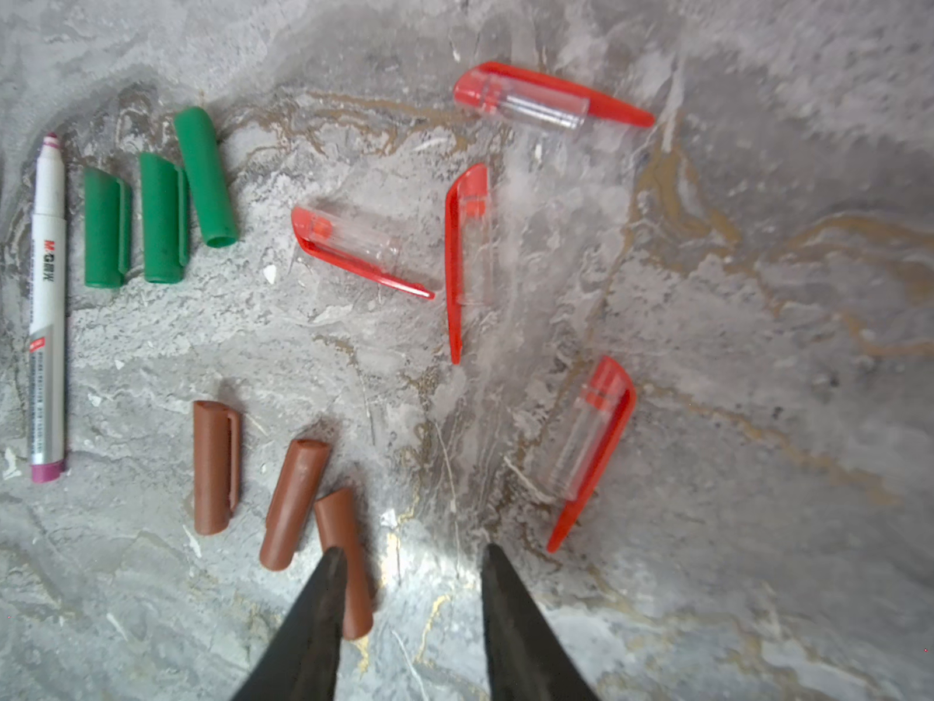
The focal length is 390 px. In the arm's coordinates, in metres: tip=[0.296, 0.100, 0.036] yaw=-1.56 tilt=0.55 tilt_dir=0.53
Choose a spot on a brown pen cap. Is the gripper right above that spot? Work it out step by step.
Brown pen cap: pixel (307, 454)
Spot straight below the gripper: (442, 524)
Gap right in the picture ~ -0.042 m
Gap up in the picture ~ 0.018 m
Picture right, in the arm's axes = (cos(yaw), sin(yaw)) = (cos(-1.56), sin(-1.56)) = (0.011, -1.000)
Picture up, in the arm's axes = (-sin(yaw), cos(yaw)) = (1.000, 0.011)
Move = gap right * picture right + gap up * picture up = -0.042 * (0.011, -1.000) + 0.018 * (1.000, 0.011) = (0.018, 0.042) m
Goal = tip + move = (0.296, 0.100) + (0.018, 0.042) = (0.314, 0.142) m
Length of the move = sqrt(0.018**2 + 0.042**2) = 0.046 m
Lined up (within 0.02 m)? 0.046 >= 0.02, so no
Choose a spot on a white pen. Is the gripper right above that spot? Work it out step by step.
White pen: pixel (46, 246)
Spot straight below the gripper: (442, 524)
Gap right in the picture ~ -0.162 m
Gap up in the picture ~ 0.087 m
Picture right, in the arm's axes = (cos(yaw), sin(yaw)) = (cos(-1.56), sin(-1.56)) = (0.011, -1.000)
Picture up, in the arm's axes = (-sin(yaw), cos(yaw)) = (1.000, 0.011)
Move = gap right * picture right + gap up * picture up = -0.162 * (0.011, -1.000) + 0.087 * (1.000, 0.011) = (0.085, 0.163) m
Goal = tip + move = (0.296, 0.100) + (0.085, 0.163) = (0.381, 0.263) m
Length of the move = sqrt(0.085**2 + 0.163**2) = 0.184 m
Lined up (within 0.02 m)? 0.184 >= 0.02, so no
